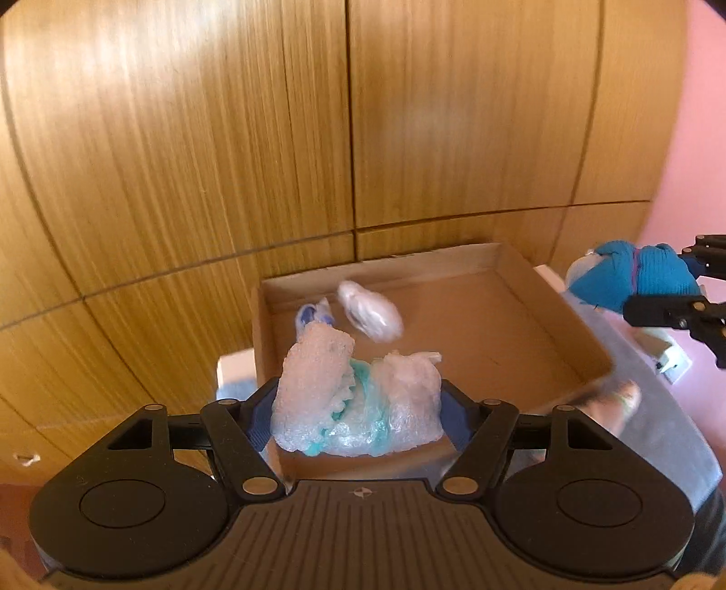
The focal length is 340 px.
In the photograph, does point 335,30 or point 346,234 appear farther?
point 346,234

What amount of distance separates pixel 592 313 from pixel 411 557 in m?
0.46

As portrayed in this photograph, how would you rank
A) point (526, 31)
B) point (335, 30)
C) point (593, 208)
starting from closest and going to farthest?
point (335, 30), point (526, 31), point (593, 208)

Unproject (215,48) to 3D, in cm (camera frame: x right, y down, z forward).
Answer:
(-11.5, -19.6, 18.6)

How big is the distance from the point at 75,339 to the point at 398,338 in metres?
0.37

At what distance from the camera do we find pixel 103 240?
0.784ft

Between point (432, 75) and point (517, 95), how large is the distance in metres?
0.12

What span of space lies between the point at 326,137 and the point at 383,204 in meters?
0.10

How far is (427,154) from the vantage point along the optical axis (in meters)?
0.32

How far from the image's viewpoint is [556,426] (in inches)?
3.01

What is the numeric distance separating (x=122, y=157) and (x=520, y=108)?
1.341 ft

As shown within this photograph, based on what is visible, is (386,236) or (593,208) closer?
(386,236)

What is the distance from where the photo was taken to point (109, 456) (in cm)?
5.7

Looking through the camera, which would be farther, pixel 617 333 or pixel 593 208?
pixel 593 208

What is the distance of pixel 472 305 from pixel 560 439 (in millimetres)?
338

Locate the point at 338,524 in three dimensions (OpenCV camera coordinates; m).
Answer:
(-0.005, 0.038, 0.050)

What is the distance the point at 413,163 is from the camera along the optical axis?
0.32 meters

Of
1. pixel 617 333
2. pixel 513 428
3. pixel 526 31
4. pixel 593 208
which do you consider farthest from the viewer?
pixel 593 208

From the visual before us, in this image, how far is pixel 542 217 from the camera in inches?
17.94

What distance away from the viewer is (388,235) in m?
0.37

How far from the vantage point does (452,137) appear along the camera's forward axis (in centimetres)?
31.9

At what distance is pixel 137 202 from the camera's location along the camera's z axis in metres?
0.24

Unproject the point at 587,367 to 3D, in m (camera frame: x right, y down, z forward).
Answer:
(0.221, 0.062, 0.288)
